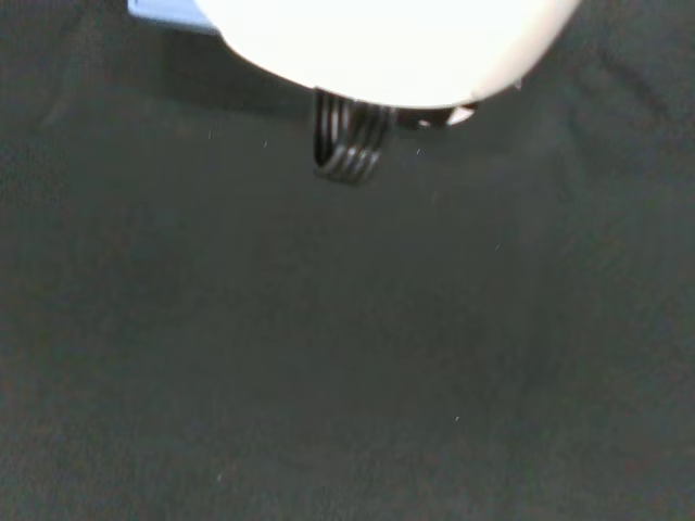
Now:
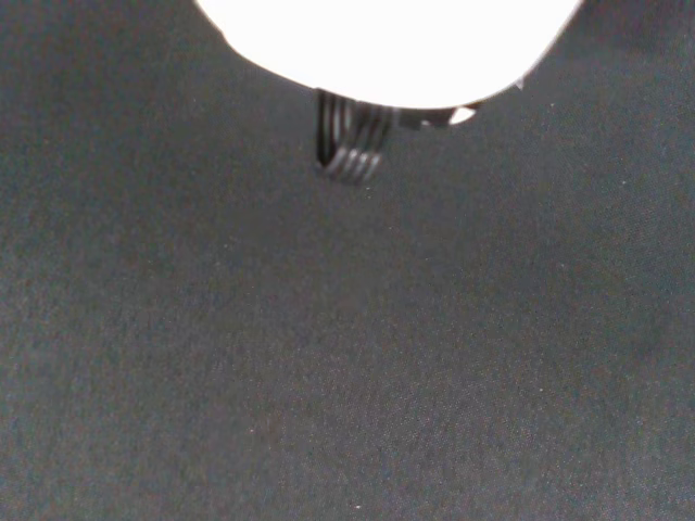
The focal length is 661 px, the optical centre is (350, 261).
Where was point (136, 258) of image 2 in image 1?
[120, 344]
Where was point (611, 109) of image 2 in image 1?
[481, 195]
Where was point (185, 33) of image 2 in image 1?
[156, 172]
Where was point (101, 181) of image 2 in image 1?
[93, 287]
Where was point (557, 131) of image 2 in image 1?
[442, 216]
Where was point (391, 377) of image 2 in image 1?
[331, 423]
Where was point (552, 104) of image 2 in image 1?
[435, 196]
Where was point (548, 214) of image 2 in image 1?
[444, 278]
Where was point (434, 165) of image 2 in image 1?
[351, 249]
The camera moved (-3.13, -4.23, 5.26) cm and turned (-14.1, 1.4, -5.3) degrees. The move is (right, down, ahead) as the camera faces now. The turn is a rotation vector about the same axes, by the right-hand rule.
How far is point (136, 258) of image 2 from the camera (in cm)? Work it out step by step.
In image 1: (120, 344)
Lens distortion: small
Corrected for the turn = (120, 344) rotated by (14.1, -1.4, 5.3) degrees = (102, 158)
Parallax in y = 158 − 258 = -100 px
Pixels from centre = 158 − 261 = -103 px
Depth = (focal length × move down − pixels from centre × move ahead) ÷ parallax = (661 × (-4.23) − (-103) × 5.26) ÷ (-100) = (-2796.03 − (-541.78)) ÷ (-100) = -2254.25 ÷ (-100) = 22.5 cm
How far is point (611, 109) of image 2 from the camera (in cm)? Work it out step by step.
In image 1: (481, 195)
Lens distortion: small
Corrected for the turn = (481, 195) rotated by (14.1, -1.4, 5.3) degrees = (485, 37)
Parallax in x = 485 − 611 = -126 px
Pixels from centre = 485 − 350 = 135 px
Depth = (focal length × move right − pixels from centre × move ahead) ÷ parallax = (661 × (-3.13) − 135 × 5.26) ÷ (-126) = (-2068.93 − 710.1) ÷ (-126) = -2779.03 ÷ (-126) = 22.1 cm
